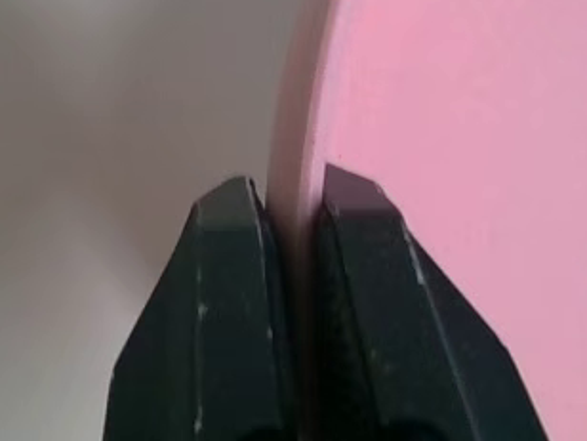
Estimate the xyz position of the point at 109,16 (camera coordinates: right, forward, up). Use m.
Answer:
(-0.049, 0.194, 0.054)

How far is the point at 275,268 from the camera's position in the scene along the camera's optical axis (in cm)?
7.6

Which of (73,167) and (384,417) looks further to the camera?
(73,167)

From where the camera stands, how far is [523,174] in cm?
15.4

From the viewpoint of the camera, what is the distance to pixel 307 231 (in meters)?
0.081

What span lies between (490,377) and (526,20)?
0.337 ft

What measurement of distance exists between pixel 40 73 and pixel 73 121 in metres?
0.014

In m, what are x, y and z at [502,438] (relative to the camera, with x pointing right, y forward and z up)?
(0.017, 0.065, -0.017)

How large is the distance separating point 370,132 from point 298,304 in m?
0.049

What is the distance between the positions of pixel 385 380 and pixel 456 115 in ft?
0.274

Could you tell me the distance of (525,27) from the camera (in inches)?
5.98

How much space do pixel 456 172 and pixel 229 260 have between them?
7.6cm

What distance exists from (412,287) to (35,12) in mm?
141

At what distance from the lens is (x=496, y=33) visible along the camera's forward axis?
14.6 centimetres

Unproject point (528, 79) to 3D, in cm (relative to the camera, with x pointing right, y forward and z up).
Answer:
(4.6, 15.3, 2.8)

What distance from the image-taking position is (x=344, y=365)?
0.070 m

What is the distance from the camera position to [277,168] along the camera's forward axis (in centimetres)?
8.5

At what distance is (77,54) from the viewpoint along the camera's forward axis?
0.186m

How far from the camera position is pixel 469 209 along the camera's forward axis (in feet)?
0.470
